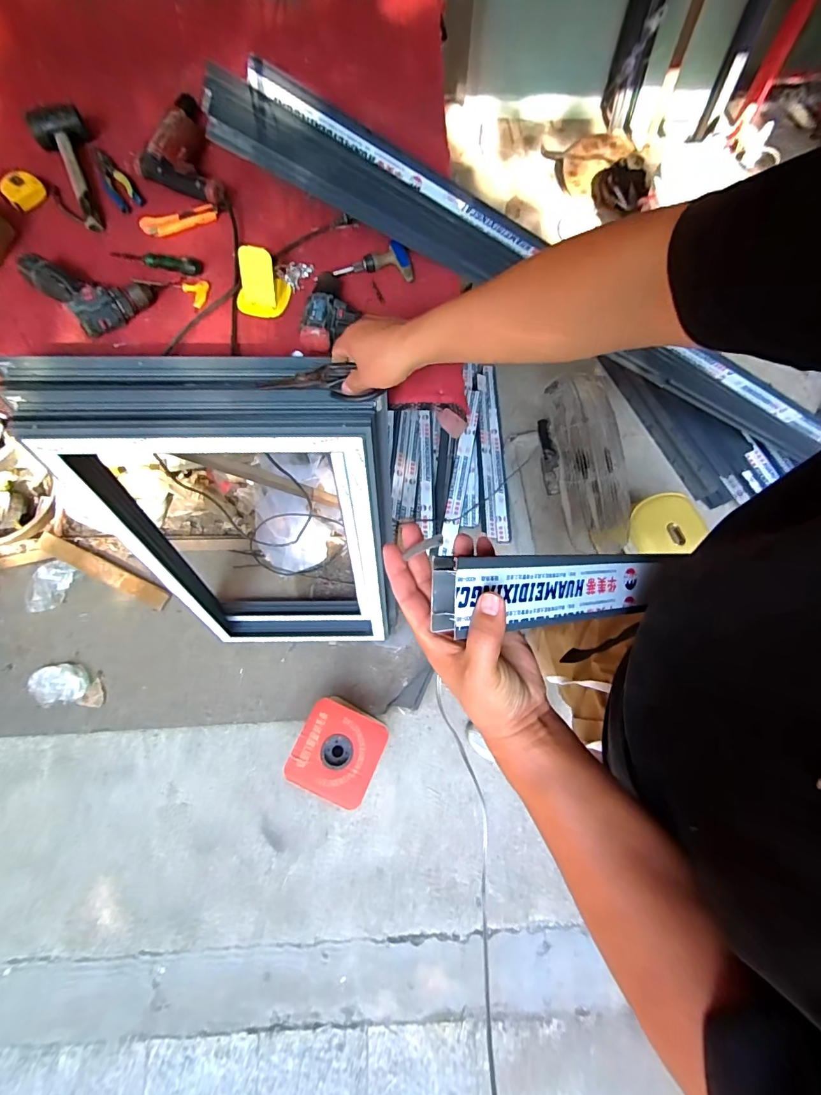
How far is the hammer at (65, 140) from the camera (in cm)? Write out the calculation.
Opposite edges: (31, 109), (104, 229)
Real size across the line of sight ≈ 28.1 cm
Size in the image = √((104 − 31)² + (229 − 109)²) = 140 px
Focal length ≈ 430 px
Distance = focal length × real size ÷ size in the image = 430 × 28.1 ÷ 140 = 86.3 cm
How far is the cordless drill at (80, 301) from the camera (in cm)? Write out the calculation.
Opposite edges: (17, 266), (156, 302)
Real size across the line of sight ≈ 25.5 cm
Size in the image = √((156 − 17)² + (302 − 266)²) = 144 px
Distance = focal length × real size ÷ size in the image = 430 × 25.5 ÷ 144 = 76.1 cm
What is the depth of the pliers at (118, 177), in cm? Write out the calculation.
Opposite edges: (94, 147), (134, 207)
Real size across the line of sight ≈ 14.6 cm
Size in the image = √((134 − 94)² + (207 − 147)²) = 72 px
Distance = focal length × real size ÷ size in the image = 430 × 14.6 ÷ 72 = 87.2 cm
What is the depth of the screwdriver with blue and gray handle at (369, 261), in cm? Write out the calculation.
Opposite edges: (330, 271), (414, 276)
Real size across the line of sight ≈ 15.5 cm
Size in the image = √((414 − 330)² + (276 − 271)²) = 84 px
Distance = focal length × real size ÷ size in the image = 430 × 15.5 ÷ 84 = 79.3 cm
